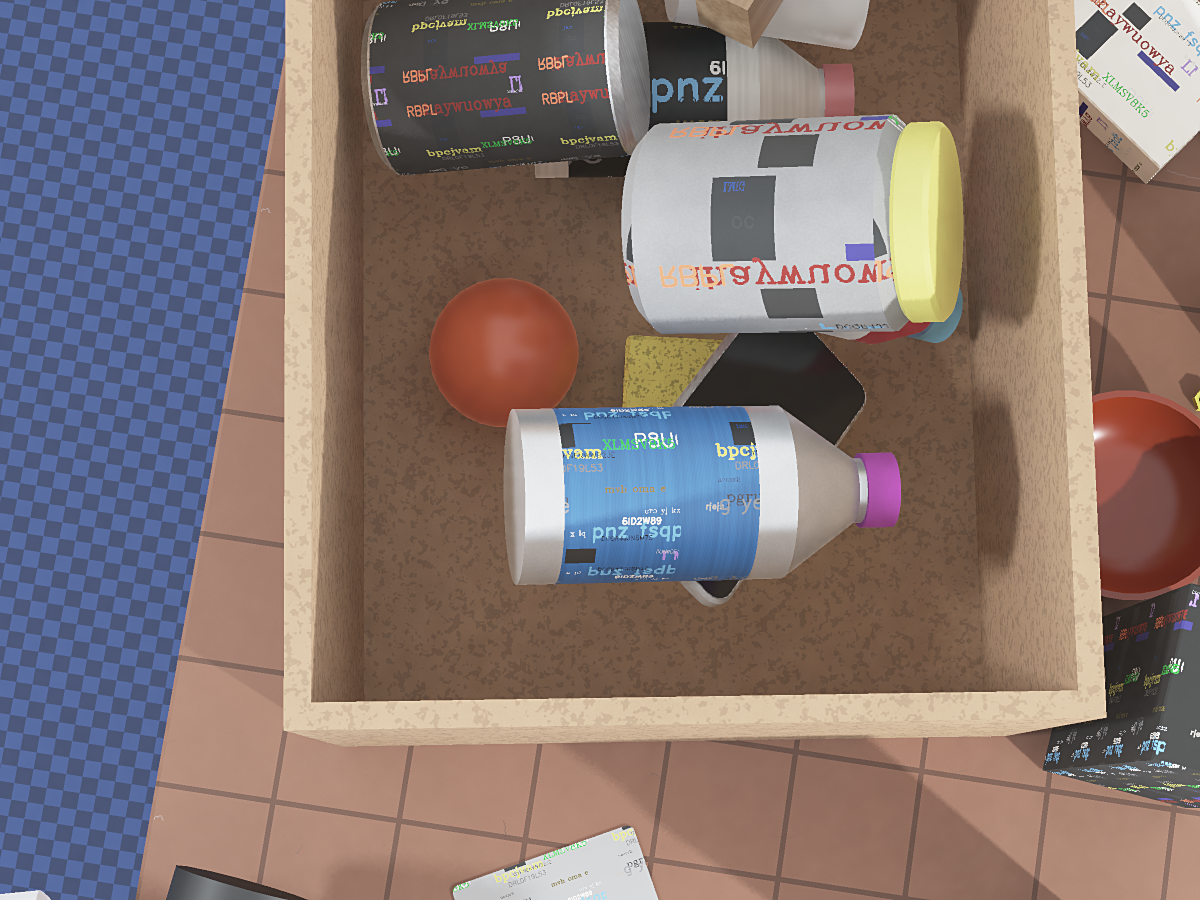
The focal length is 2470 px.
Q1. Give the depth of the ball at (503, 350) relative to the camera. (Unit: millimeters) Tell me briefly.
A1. 1074 mm from the camera.

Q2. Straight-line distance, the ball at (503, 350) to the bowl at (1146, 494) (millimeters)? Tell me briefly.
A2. That's roughly 305 mm.

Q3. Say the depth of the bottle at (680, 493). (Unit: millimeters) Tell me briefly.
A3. 944 mm or so.

